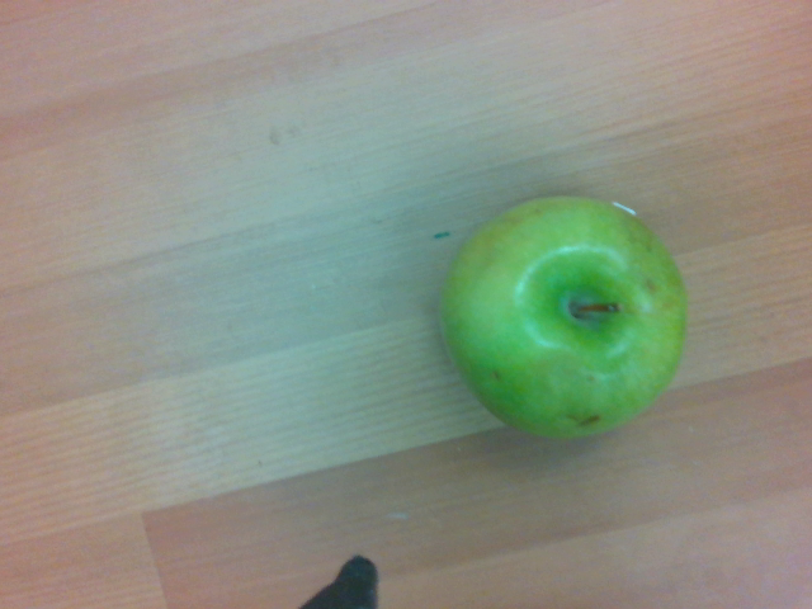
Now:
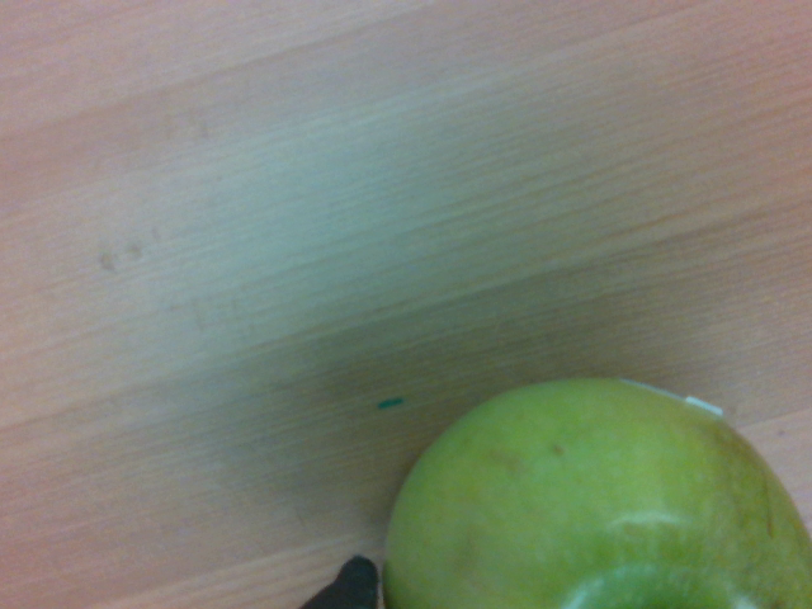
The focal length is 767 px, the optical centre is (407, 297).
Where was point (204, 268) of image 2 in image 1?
[332, 145]
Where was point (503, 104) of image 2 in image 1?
[517, 51]
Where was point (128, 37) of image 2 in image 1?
[296, 4]
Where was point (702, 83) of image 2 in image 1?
[639, 41]
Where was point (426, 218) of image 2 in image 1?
[469, 119]
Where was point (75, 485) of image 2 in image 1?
[246, 278]
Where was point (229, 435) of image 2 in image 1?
[341, 251]
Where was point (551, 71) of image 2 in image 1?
[547, 32]
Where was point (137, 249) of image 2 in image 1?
[292, 132]
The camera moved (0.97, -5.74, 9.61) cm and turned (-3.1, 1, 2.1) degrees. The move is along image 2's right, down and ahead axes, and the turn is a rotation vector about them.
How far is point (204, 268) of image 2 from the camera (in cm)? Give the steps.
In image 1: (332, 145)
Lens distortion: small
With the camera's turn undone = (332, 145) rotated by (3.1, -1, -2.1) degrees = (311, 104)
Shift in y = 104 - 268 = -164 px
Pixels from centre = 104 - 297 = -193 px
Depth = (focal length · move down - pixels from centre · move ahead) / shift = (767 · (-5.74) - (-193) · 9.61) / (-164) = (-4402.58 - (-1854.73)) / (-164) = -2547.85 / (-164) = 15.5 cm
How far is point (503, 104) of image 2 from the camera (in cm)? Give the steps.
In image 1: (517, 51)
Lens distortion: small
With the camera's turn undone = (517, 51) rotated by (3.1, -1, -2.1) degrees = (495, 1)
Shift in y = 1 - 104 = -103 px
Pixels from centre = 1 - 297 = -296 px
Depth = (focal length · move down - pixels from centre · move ahead) / shift = (767 · (-5.74) - (-296) · 9.61) / (-103) = (-4402.58 - (-2844.56)) / (-103) = -1558.02 / (-103) = 15.1 cm
